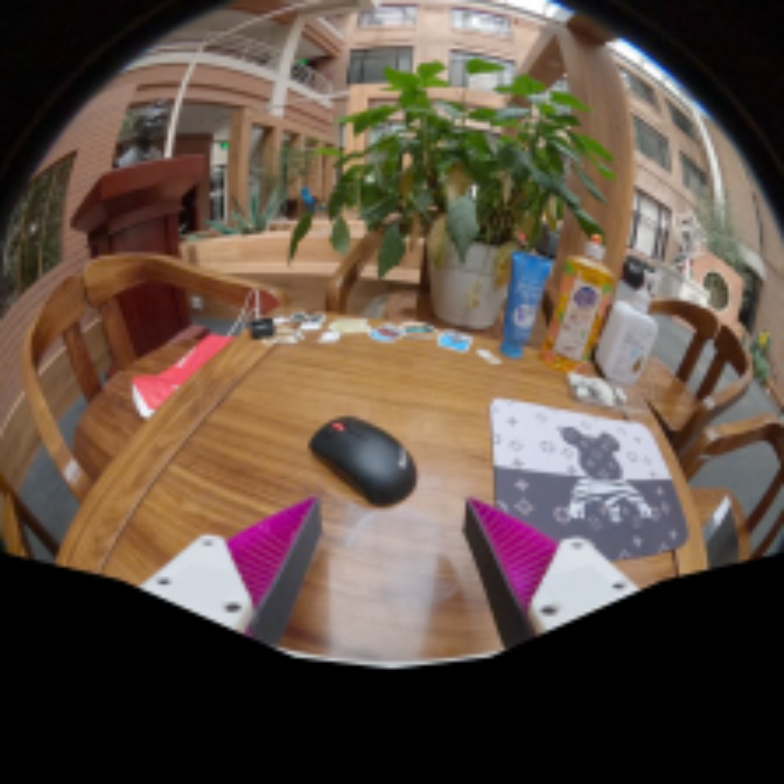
Prompt: quick check: the blue carton or the patterned grey mouse mat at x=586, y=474 closer to cam?
Response: The patterned grey mouse mat.

Prompt: Would you mind estimating how wide the black computer mouse is? [millimeters]
Response: 52 millimeters.

Prompt: Where along the depth axis is the wooden table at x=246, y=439, counting from the camera? [millimeters]
Response: 274 millimeters.

Prompt: Camera distance of the black computer mouse? [millimeters]
Response: 239 millimeters.

